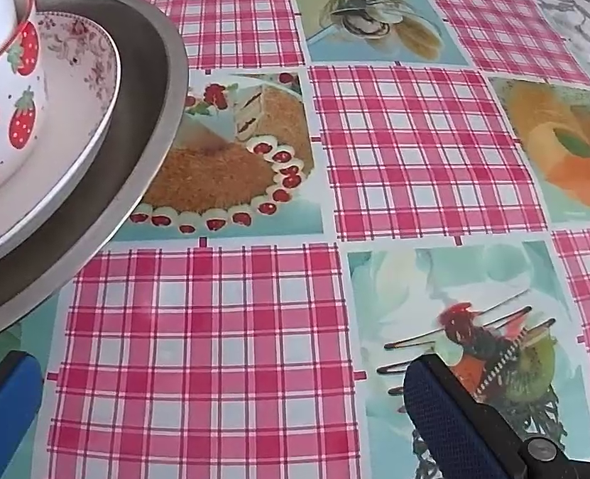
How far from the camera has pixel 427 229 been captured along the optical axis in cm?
20.8

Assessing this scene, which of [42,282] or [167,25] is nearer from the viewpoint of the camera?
[42,282]

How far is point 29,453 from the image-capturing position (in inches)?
5.40

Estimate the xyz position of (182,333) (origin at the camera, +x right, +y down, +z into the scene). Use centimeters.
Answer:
(-4.6, 4.0, 17.5)

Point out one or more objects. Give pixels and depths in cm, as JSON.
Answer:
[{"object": "pink-check tablecloth", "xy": [212, 365], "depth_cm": 16.9}]

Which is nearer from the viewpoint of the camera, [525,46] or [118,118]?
[118,118]

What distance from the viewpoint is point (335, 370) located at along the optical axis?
0.563ft

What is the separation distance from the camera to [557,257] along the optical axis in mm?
206

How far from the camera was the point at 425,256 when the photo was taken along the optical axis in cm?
20.1

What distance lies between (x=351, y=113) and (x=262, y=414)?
0.168 m

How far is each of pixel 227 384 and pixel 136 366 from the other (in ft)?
0.127

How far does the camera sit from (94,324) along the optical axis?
6.81 inches

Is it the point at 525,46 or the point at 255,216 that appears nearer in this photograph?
the point at 255,216

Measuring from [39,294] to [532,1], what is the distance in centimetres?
46.3

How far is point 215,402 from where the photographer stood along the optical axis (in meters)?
0.161

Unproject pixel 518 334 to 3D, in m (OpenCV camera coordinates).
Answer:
(0.107, 0.044, 0.184)

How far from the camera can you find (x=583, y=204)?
0.224 metres

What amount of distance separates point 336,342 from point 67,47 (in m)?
0.205
